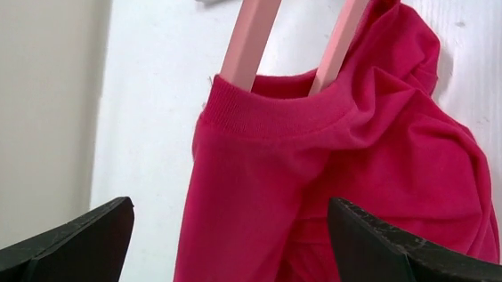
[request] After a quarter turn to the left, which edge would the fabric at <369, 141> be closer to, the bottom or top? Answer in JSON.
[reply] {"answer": "top"}
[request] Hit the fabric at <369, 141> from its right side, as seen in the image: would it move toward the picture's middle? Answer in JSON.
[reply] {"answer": "yes"}
